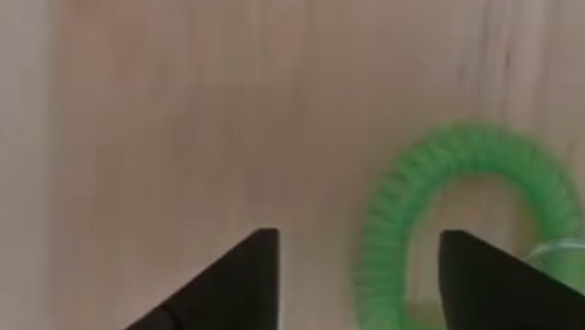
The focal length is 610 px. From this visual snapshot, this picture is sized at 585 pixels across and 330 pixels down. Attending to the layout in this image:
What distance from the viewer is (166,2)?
0.11 metres

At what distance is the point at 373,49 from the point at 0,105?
7.0 cm

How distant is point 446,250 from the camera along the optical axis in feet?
0.33

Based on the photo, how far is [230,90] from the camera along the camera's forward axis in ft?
0.37

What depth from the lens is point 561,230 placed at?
122 mm

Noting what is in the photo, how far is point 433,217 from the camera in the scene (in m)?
0.12

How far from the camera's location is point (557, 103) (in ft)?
0.39

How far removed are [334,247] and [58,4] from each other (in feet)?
0.23

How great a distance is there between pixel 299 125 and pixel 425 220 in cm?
3.1

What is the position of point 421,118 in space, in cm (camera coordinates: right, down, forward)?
(2.5, -0.9, 11.7)

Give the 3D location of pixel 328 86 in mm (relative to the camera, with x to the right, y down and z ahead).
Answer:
(7, -15, 115)

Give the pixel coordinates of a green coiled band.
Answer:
(390, 235)

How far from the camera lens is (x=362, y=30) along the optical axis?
113 mm

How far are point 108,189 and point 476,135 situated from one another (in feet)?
0.23

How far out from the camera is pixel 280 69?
0.11 m
